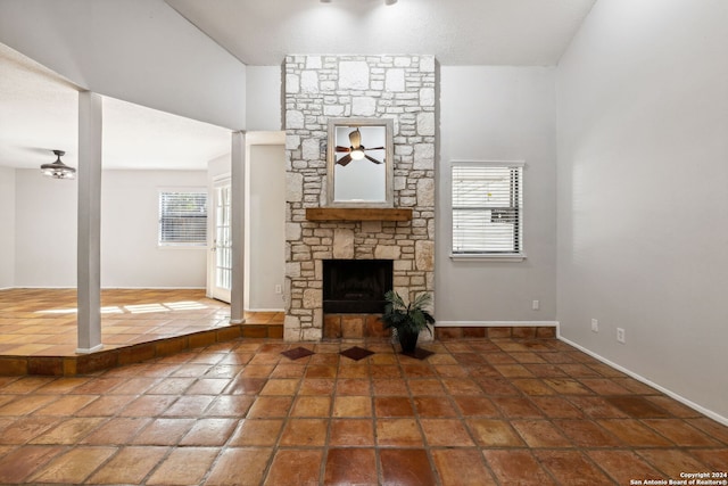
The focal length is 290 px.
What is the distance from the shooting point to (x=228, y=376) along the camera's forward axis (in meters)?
2.54

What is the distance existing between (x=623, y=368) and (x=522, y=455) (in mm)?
1807

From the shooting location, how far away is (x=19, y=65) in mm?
2270

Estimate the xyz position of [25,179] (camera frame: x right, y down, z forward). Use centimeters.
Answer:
(-655, -123, 555)

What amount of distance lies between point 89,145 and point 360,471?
3369mm

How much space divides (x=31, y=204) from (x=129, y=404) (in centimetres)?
617

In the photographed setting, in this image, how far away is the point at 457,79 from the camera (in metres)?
3.52

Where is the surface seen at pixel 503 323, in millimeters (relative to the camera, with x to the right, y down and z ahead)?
(1716, 995, 3529)

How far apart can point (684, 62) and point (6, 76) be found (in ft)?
17.9

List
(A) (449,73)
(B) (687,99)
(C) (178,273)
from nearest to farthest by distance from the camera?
(B) (687,99)
(A) (449,73)
(C) (178,273)

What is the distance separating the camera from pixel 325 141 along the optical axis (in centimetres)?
338

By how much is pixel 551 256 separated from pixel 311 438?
10.9ft

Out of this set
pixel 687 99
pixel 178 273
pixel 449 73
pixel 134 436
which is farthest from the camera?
pixel 178 273

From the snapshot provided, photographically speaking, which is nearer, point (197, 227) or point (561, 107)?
point (561, 107)

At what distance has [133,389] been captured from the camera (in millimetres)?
2295

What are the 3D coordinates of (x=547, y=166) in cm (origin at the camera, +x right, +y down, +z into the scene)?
(226, -94, 353)

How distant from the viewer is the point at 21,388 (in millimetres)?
2305

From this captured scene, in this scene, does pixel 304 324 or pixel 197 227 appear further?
pixel 197 227

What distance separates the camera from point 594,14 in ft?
9.70

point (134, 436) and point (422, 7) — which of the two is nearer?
point (134, 436)

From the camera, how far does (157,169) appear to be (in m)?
5.61

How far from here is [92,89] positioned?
8.27ft

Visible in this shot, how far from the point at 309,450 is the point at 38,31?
361cm
